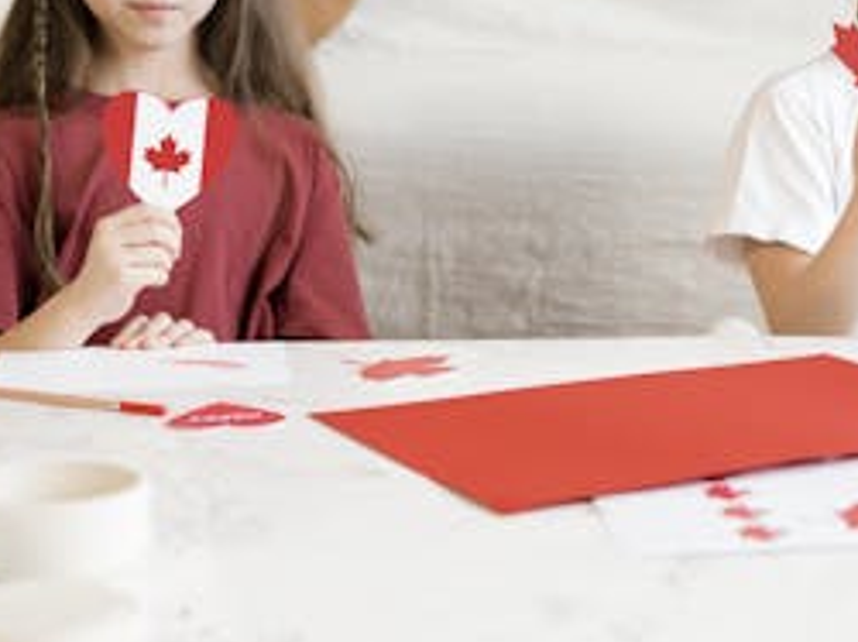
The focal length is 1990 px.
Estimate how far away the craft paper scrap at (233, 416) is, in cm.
119.2
